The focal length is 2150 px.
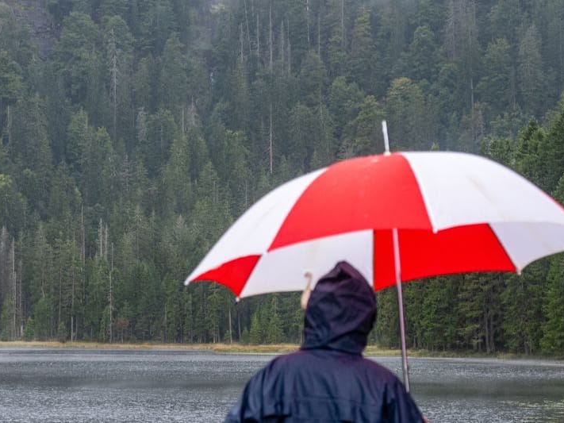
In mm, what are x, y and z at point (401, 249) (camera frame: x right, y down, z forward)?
(916, 291, 16418)

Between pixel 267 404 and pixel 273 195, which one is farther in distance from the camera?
pixel 273 195

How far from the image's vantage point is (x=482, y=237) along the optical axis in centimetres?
1604

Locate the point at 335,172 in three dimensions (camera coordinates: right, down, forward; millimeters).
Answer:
(352, -257, 14208)

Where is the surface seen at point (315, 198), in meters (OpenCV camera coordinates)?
(0.21, -0.08, 13.80)

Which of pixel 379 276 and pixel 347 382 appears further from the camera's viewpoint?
pixel 379 276

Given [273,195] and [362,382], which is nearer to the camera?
[362,382]

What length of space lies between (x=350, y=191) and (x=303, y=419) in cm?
254

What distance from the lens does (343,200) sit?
13.4 m

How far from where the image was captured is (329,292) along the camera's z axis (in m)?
11.4

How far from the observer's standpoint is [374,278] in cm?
1629

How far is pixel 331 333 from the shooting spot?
11.2 metres

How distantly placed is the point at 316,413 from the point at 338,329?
1.48 ft

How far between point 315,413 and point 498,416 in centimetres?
6912

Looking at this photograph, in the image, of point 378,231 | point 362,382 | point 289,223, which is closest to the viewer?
point 362,382

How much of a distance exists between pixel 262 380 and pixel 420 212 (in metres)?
2.05

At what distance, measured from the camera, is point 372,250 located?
16235 mm

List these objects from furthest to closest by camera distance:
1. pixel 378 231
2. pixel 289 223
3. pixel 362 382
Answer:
pixel 378 231 → pixel 289 223 → pixel 362 382

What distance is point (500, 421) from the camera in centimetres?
7585

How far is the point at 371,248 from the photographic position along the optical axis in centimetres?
1619

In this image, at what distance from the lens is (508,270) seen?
51.7 feet

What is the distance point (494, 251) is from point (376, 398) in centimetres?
511

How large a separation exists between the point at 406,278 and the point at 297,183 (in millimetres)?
1994
